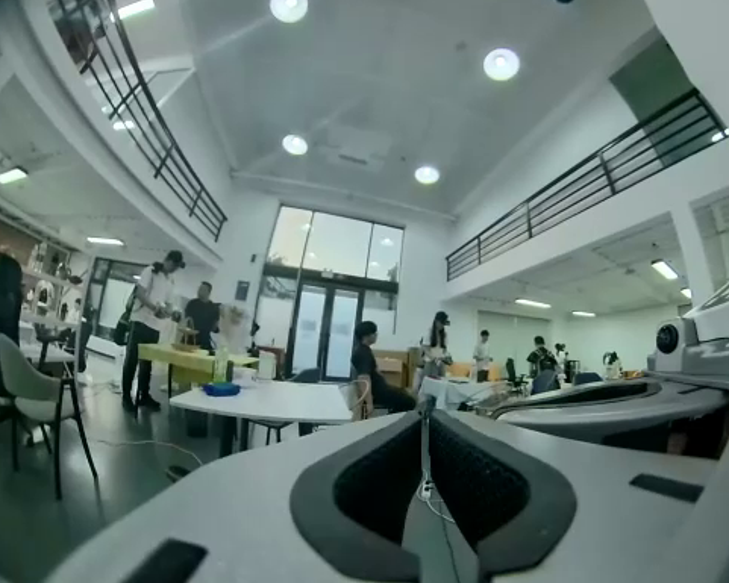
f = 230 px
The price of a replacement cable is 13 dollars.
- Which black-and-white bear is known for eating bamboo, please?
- The giant panda
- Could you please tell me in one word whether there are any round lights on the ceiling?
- Yes
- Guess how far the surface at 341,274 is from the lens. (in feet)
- 20.0 feet
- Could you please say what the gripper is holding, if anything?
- The gripper doesn't appear to be holding anything.
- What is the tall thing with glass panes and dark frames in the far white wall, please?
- It is a glass doorway with windows above it.
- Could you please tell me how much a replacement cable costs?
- A replacement cable costs 13 dollars.
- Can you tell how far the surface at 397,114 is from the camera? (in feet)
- 12.6 feet
